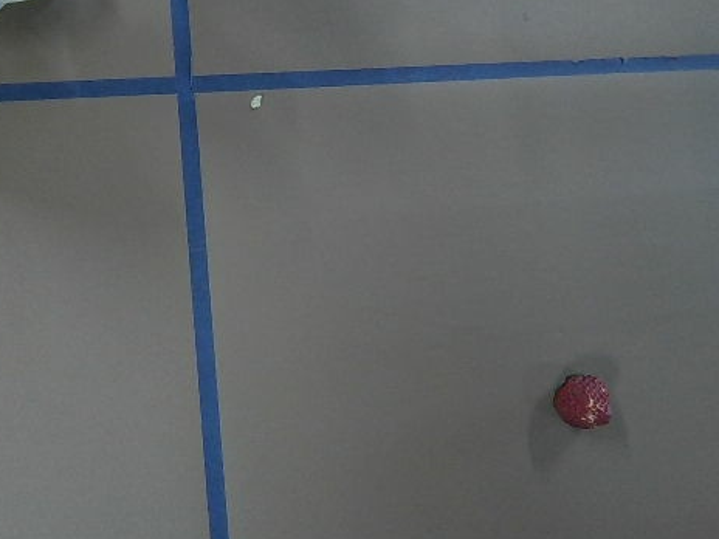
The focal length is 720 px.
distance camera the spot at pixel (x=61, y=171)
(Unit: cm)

Somewhere near 38.8 centimetres.

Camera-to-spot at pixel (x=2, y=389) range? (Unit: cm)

38.1 centimetres, roughly.

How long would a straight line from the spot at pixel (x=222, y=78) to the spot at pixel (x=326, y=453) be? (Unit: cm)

Estimated: 21.9 centimetres.

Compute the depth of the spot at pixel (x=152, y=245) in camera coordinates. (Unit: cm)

It's 39.5 centimetres away.

